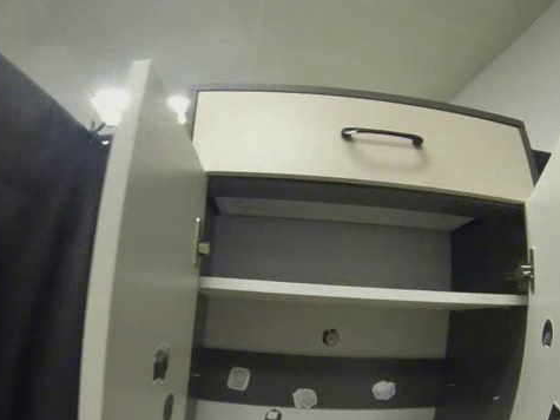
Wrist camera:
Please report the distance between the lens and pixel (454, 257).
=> Roughly 0.718m
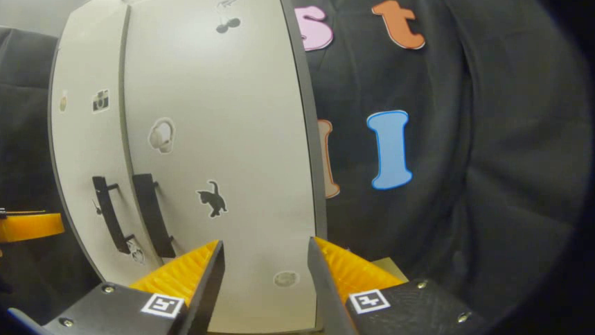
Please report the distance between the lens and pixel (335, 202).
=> Roughly 0.855m
